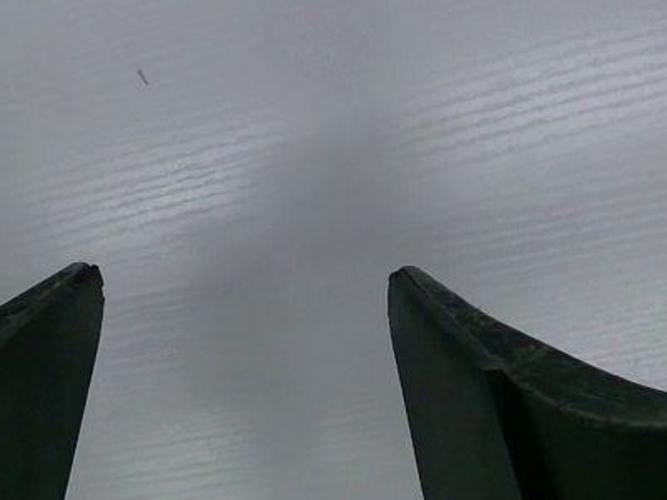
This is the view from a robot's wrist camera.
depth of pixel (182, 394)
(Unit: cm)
It's roughly 24.8 centimetres from the lens.
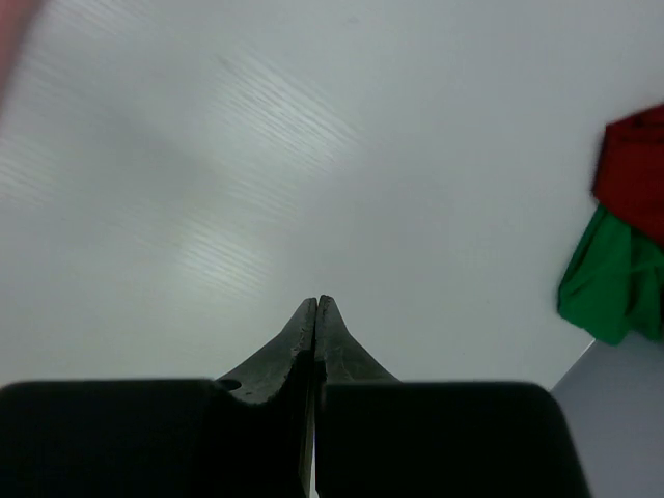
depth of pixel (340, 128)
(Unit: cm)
It's roughly 24.6 centimetres from the lens.
